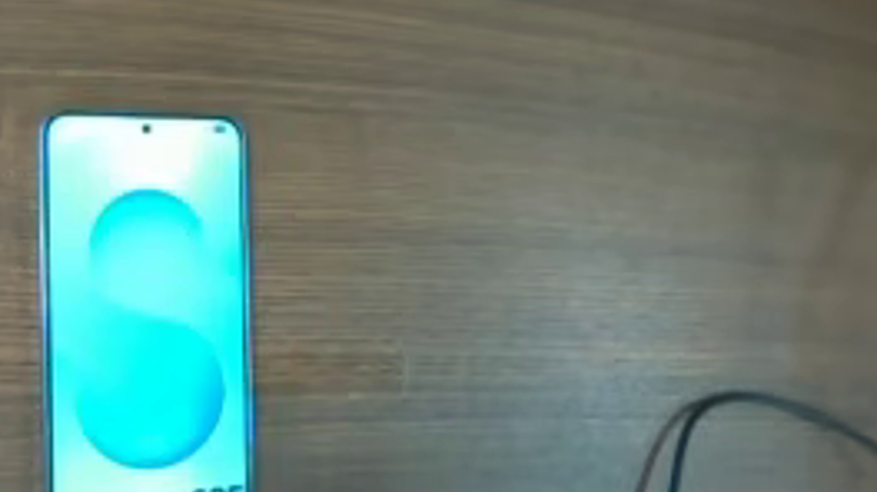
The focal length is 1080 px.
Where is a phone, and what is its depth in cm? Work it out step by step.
Position in the image: (144, 264)
Edges: (46, 333), (248, 328)
Span in pixels = sqrt((248 - 46)**2 + (333 - 328)**2) = 202 px
Physical span ~ 6.9 cm
Depth = focal length * physical span / span in pixels = 1080 * 6.9 / 202 = 36.9 cm
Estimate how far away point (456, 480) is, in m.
0.423
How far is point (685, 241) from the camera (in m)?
0.475
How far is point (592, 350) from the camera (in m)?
0.452
